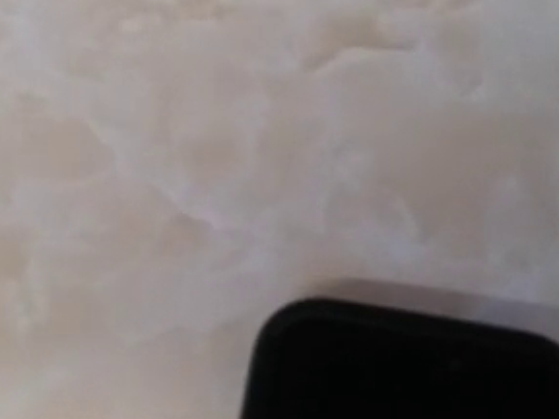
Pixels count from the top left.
Need the closer of pixel (x=212, y=26) and pixel (x=544, y=354) to the camera. Pixel (x=544, y=354)
Let me know the depth of pixel (x=478, y=410). 21.6 cm
Is it more than 50 cm from the camera to pixel (x=352, y=125)? Nope
Give me the direct distance from pixel (x=544, y=354) to pixel (x=212, y=26). 12.0 cm
Under 50 cm from the camera, pixel (x=241, y=187)? Yep
please estimate depth for pixel (x=160, y=241) 24.6 cm
How far is pixel (x=542, y=330) from where the picture was taken? 23.0 cm
